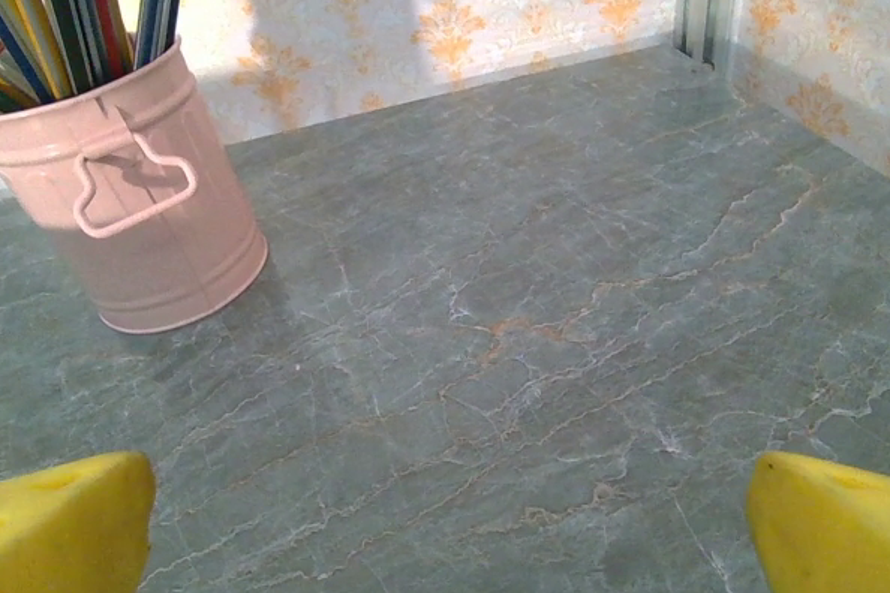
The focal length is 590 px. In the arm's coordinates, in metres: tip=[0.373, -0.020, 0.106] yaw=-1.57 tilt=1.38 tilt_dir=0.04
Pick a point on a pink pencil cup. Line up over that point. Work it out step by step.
Pink pencil cup: pixel (119, 168)
Going straight down, the gripper lands: below the picture
Gap right in the picture ≈ -0.136 m
Gap up in the picture ≈ 0.155 m
Picture right, in the arm's axes = (cos(yaw), sin(yaw)) = (cos(-1.57), sin(-1.57)) = (0.001, -1.000)
Picture up, in the arm's axes = (-sin(yaw), cos(yaw)) = (1.000, 0.001)
Move = gap right * picture right + gap up * picture up = -0.136 * (0.001, -1.000) + 0.155 * (1.000, 0.001) = (0.155, 0.136) m
Goal = tip + move = (0.373, -0.020) + (0.155, 0.136) = (0.528, 0.116) m
Length of the move = sqrt(0.155^2 + 0.136^2) = 0.206 m
Lined up before moving (within 0.02 m)? 0.206 >= 0.02, so no
